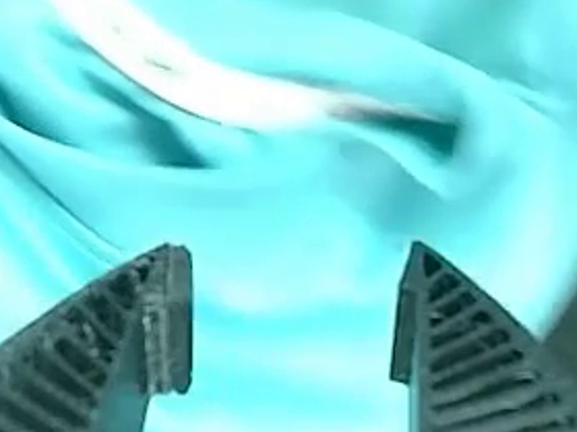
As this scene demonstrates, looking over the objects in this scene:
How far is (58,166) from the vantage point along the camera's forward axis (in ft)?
0.629

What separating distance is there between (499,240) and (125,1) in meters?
0.095

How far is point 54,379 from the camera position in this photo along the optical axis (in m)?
0.103

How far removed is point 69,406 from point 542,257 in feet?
0.415

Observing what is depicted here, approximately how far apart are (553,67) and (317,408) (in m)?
0.087

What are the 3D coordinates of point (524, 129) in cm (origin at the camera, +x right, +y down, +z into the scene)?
(4.8, -1.8, 19.8)

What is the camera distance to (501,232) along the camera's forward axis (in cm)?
19.8

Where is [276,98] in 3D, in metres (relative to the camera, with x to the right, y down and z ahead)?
(-0.002, -0.024, 0.194)

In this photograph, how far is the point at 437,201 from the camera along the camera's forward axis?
19.9cm

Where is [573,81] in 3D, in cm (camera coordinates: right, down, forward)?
(6.0, -2.9, 20.3)

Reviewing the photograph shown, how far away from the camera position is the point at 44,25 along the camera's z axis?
203mm

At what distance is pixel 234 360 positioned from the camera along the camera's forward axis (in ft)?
0.654

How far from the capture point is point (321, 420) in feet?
0.660

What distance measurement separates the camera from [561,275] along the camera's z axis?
20.1cm

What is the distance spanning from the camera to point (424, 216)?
19.8cm
